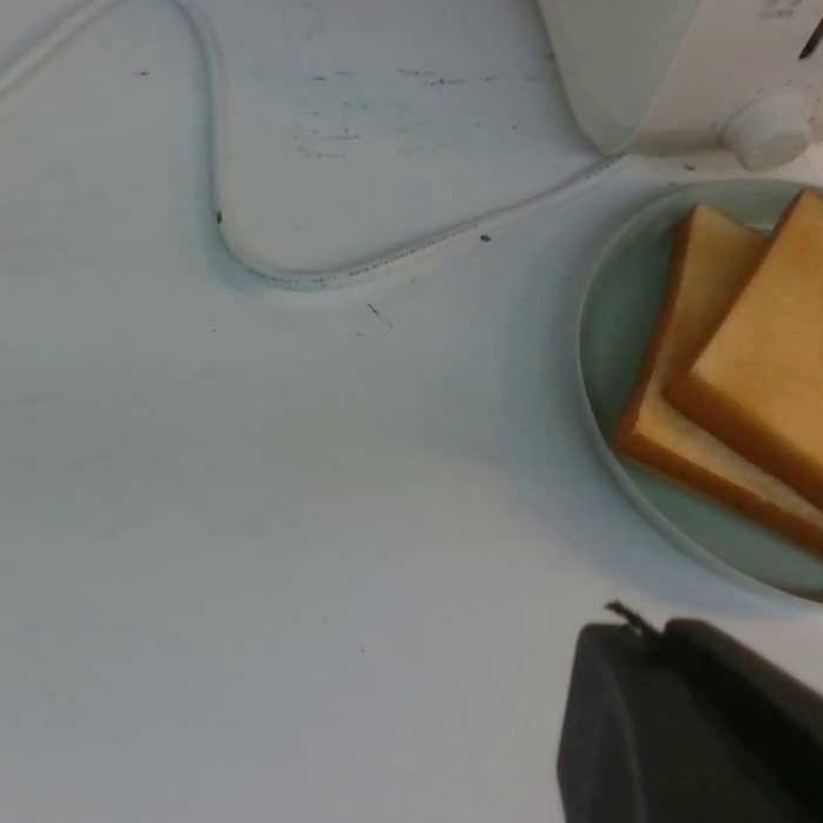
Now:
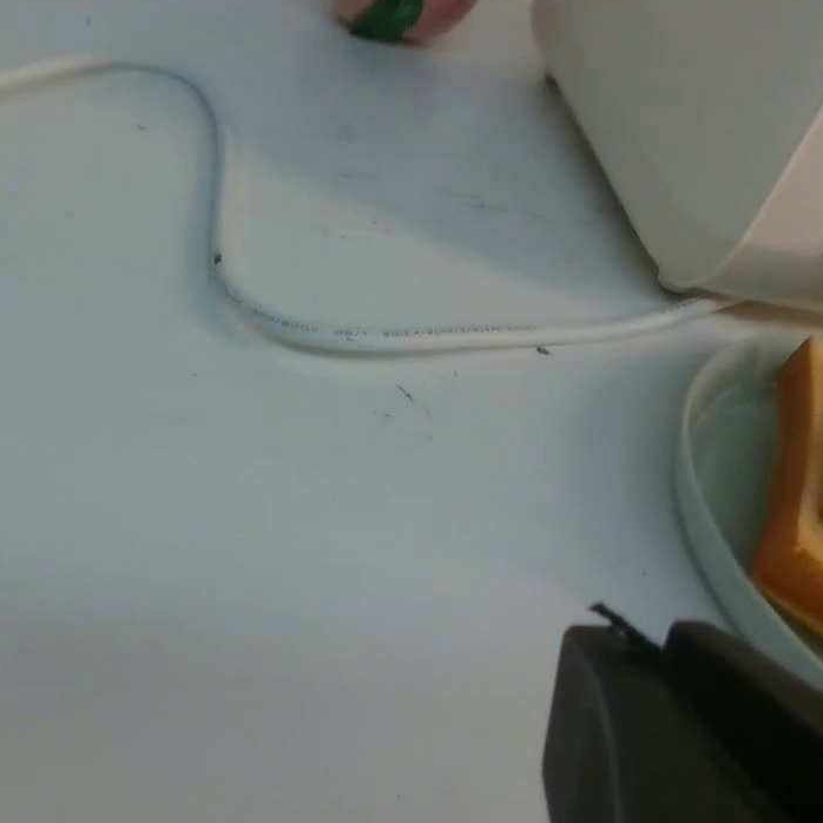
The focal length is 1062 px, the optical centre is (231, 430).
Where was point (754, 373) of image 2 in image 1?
[658, 231]
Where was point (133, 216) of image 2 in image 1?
[150, 181]
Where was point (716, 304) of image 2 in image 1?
[641, 155]
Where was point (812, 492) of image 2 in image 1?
[659, 373]
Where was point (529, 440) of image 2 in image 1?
[467, 333]
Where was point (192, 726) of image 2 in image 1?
[236, 607]
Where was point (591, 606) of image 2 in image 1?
[502, 471]
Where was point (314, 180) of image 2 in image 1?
[293, 96]
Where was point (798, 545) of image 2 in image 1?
[636, 429]
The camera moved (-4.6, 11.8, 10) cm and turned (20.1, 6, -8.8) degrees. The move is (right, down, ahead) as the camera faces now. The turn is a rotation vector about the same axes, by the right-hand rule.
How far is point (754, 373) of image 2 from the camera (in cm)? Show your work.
Match in image 1: (658, 231)
Lens distortion: small
Without the rotation = (658, 231) rotated by (-20.1, -6, 8.8) degrees = (531, 664)
Shift in y = 664 - 373 = 291 px
Pixels from centre = 664 - 430 = 234 px
Depth = (focal length · move down - pixels from centre · move ahead) / shift = (1062 · 11.8 - 234 · 10) / 291 = (12531.6 - 2340) / 291 = 10191.6 / 291 = 35.0 cm
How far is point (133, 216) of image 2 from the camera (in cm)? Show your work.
Match in image 1: (150, 181)
Lens distortion: small
Without the rotation = (150, 181) rotated by (-20.1, -6, 8.8) degrees = (49, 539)
Shift in y = 539 - 216 = 323 px
Pixels from centre = 539 - 430 = 109 px
Depth = (focal length · move down - pixels from centre · move ahead) / shift = (1062 · 11.8 - 109 · 10) / 323 = (12531.6 - 1090) / 323 = 11441.6 / 323 = 35.4 cm
